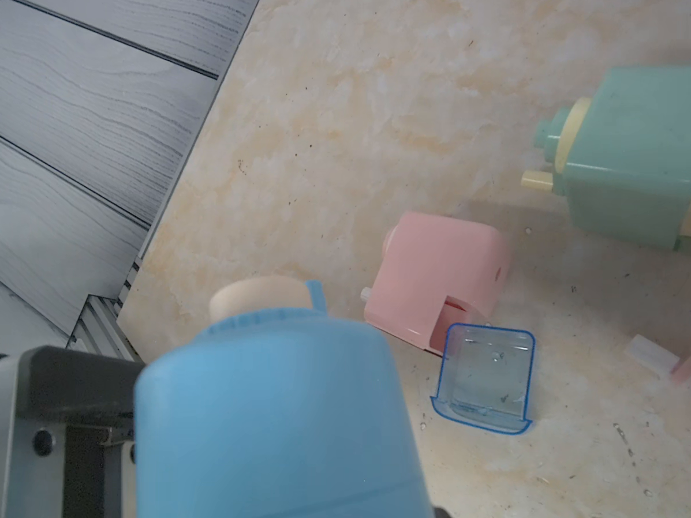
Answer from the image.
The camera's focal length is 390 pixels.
Prompt: distance camera the table near (472, 48)
Response: 333 millimeters

Prompt: From this vantage point, how far off is the surface at (66, 168)?
Response: 486 millimeters

Prompt: i need the depth for the surface at (144, 259)
Response: 518 millimeters

